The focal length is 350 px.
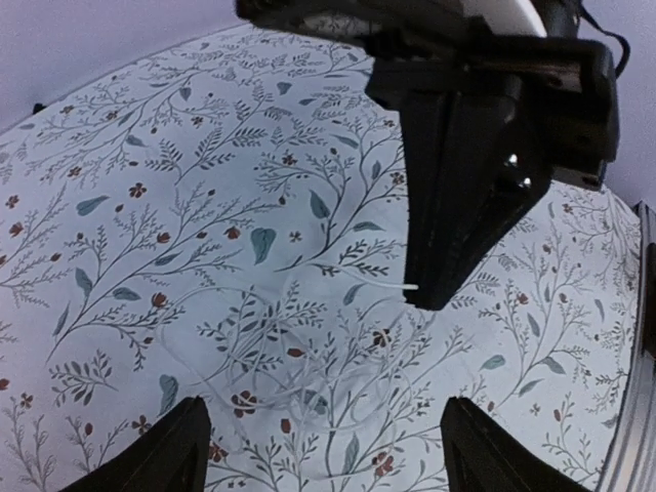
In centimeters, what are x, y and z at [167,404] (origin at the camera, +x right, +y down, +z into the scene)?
(-9.9, 10.3, 18.8)

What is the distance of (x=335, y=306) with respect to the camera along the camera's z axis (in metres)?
0.247

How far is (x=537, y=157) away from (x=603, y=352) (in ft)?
0.908

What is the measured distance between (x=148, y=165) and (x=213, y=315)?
0.537ft

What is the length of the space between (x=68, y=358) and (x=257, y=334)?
5.47 inches

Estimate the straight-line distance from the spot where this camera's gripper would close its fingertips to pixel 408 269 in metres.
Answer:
0.064

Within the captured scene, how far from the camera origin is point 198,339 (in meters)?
0.216

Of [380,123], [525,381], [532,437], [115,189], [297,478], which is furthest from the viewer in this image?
[380,123]

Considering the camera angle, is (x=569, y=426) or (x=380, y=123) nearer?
(x=569, y=426)

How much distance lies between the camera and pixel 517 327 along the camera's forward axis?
0.850 feet

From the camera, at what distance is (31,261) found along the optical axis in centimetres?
21.8

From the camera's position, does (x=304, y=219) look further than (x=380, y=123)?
No

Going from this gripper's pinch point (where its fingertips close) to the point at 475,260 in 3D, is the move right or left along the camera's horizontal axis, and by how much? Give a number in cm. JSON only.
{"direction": "right", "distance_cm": 6.1}

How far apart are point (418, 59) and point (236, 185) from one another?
0.683 feet

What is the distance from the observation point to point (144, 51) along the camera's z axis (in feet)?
1.385

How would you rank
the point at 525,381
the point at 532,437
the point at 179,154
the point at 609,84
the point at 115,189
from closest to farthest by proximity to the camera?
the point at 609,84
the point at 532,437
the point at 525,381
the point at 115,189
the point at 179,154

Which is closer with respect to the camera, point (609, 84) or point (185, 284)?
point (609, 84)

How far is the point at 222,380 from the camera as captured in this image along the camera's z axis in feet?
0.669

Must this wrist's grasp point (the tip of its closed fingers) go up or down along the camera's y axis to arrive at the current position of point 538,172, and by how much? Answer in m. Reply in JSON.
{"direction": "up", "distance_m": 0.079}

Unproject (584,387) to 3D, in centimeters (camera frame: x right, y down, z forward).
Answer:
(23.2, 13.1, 23.3)

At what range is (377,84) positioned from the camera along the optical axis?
0.452 ft

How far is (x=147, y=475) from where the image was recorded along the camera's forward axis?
58 mm

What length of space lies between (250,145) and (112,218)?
0.148 metres

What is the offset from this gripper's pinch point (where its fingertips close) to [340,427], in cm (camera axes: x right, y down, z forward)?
(1.0, 6.6, 10.5)

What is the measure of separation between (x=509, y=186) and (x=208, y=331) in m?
0.198

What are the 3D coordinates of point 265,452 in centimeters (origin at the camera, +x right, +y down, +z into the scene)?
(-3.6, 12.8, 18.3)

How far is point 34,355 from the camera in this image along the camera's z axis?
0.181m
